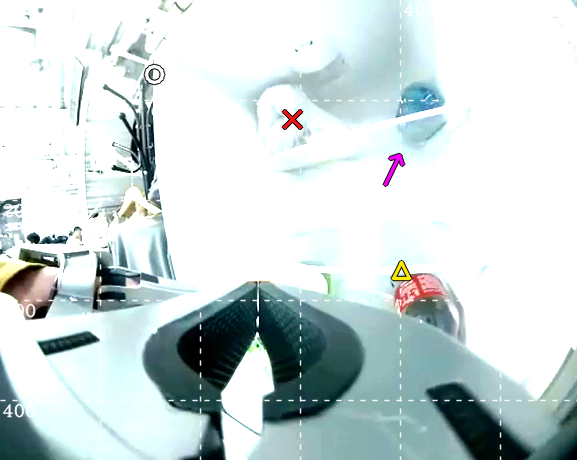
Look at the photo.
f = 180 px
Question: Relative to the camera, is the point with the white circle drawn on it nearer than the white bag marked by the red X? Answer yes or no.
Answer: yes

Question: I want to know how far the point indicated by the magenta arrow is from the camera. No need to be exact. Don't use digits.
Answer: forty-four centimetres

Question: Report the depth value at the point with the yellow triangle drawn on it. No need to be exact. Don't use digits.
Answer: twenty-three centimetres

